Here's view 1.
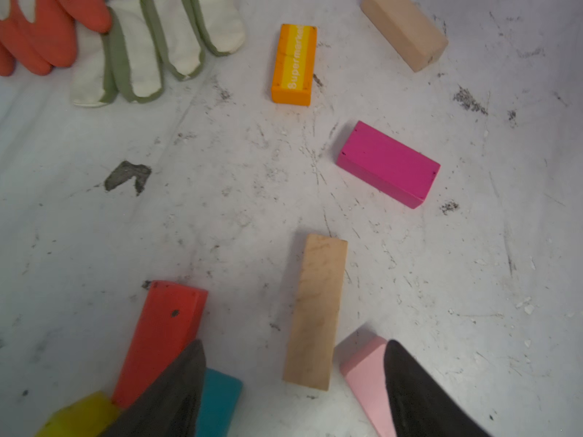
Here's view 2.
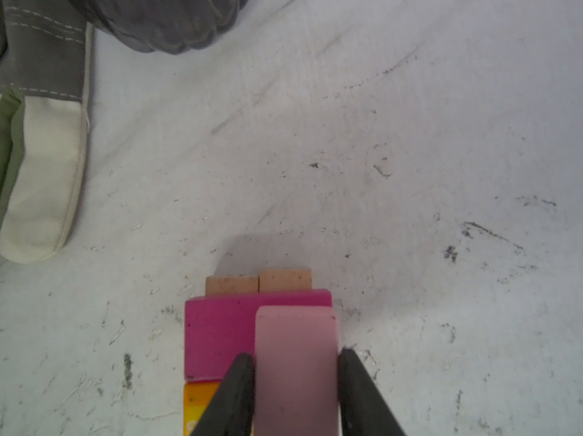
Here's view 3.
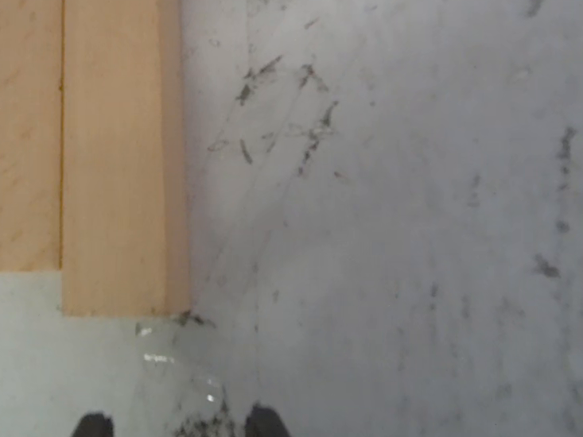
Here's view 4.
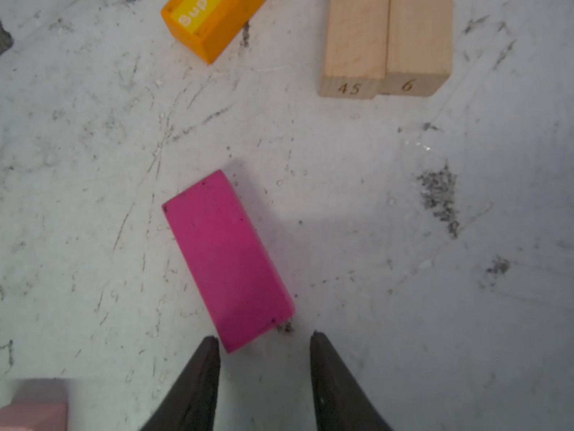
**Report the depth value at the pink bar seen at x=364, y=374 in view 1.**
129 mm

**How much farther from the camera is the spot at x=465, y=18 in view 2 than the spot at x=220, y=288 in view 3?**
40 mm

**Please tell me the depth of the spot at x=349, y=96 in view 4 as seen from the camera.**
113 mm

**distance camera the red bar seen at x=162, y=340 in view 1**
135 mm

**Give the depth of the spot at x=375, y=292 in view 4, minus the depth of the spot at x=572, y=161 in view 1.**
-66 mm

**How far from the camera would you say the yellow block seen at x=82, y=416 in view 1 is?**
122 mm

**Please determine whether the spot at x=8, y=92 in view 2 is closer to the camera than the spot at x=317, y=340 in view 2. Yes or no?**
no

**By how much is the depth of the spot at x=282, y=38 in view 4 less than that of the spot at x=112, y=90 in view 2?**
31 mm

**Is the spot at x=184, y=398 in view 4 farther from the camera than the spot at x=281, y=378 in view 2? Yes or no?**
no

